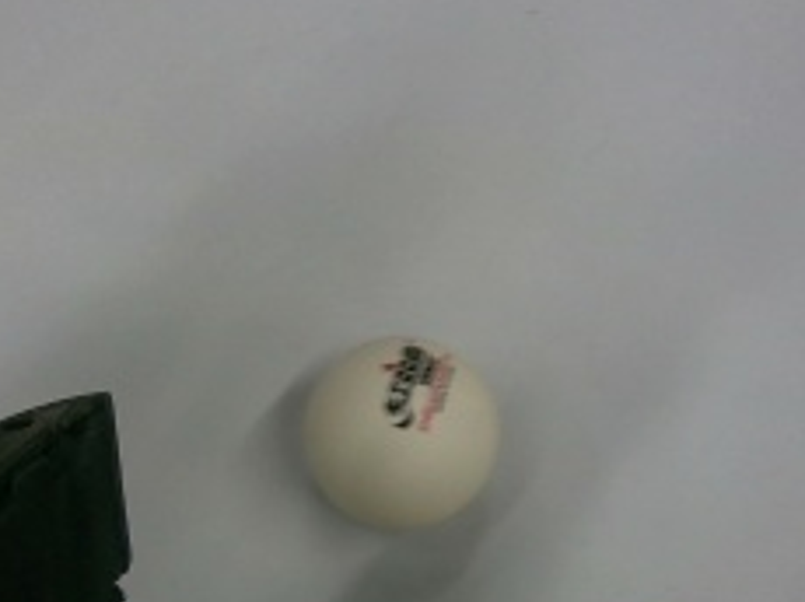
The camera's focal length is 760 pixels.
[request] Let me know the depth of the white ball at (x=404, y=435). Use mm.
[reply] 140 millimetres
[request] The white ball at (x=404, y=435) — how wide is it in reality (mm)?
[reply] 39 millimetres
